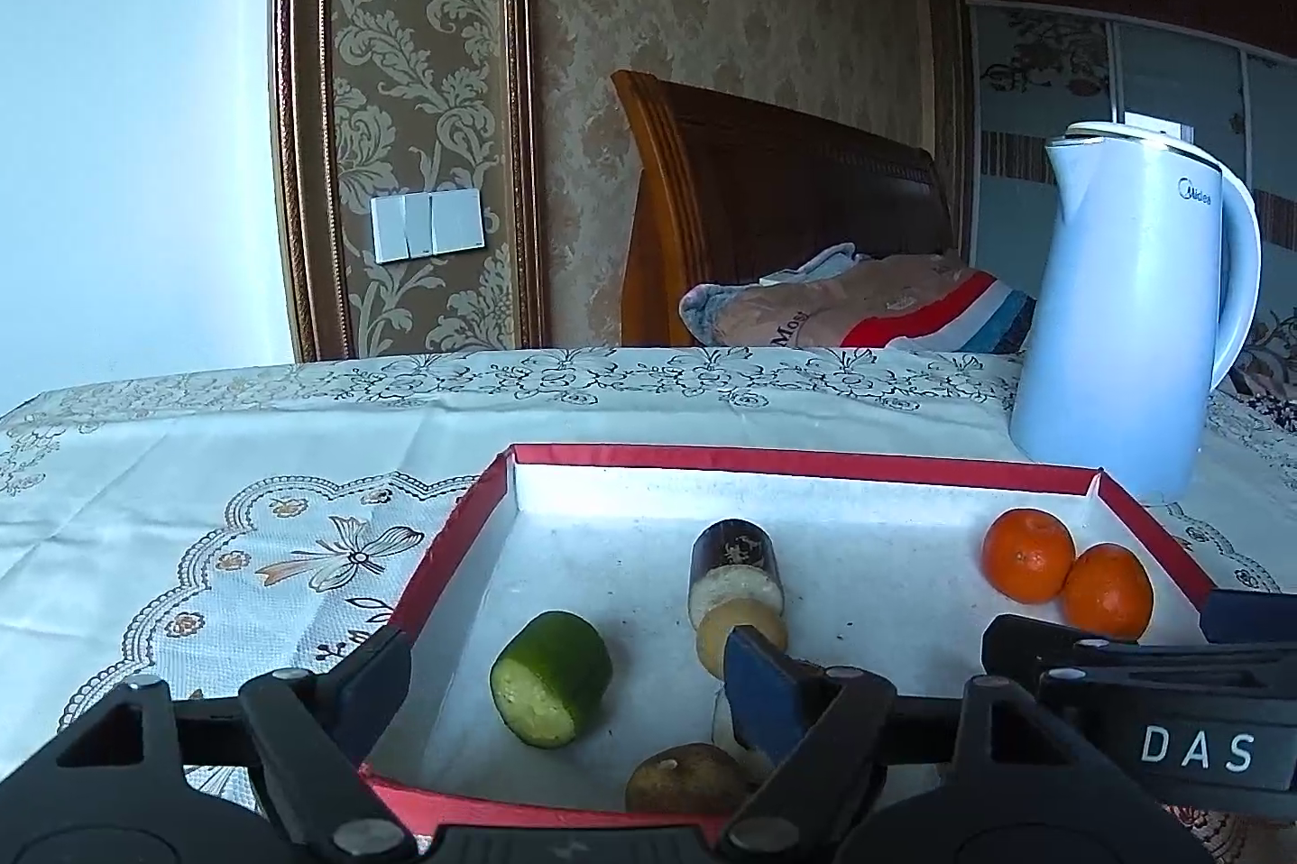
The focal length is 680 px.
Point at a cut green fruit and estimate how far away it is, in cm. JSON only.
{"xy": [553, 671], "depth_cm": 18.8}
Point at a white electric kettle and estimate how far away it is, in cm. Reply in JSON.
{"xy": [1134, 337], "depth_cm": 30.0}
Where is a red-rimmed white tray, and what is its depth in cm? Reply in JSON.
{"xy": [593, 532], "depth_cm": 30.9}
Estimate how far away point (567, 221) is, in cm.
112.3
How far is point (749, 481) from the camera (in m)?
0.31
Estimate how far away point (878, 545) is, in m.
0.29
